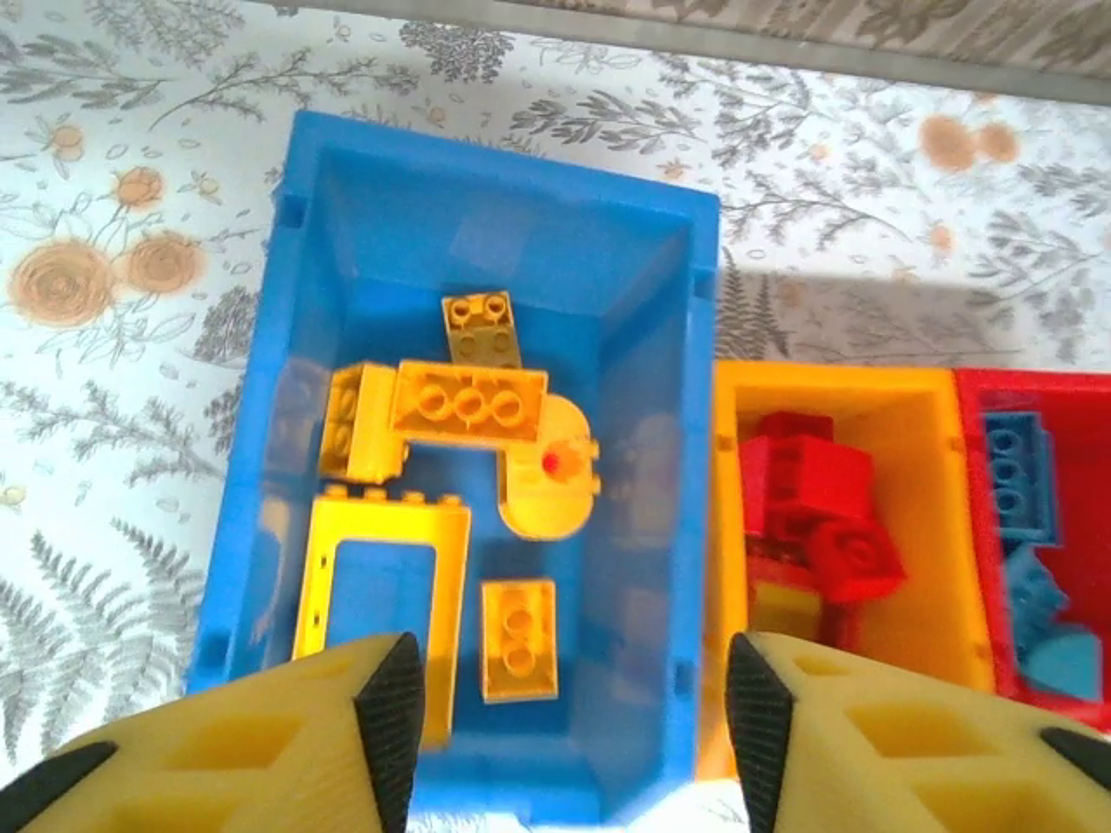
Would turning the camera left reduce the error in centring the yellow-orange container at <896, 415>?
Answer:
no
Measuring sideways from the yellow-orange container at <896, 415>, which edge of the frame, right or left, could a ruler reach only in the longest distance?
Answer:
left
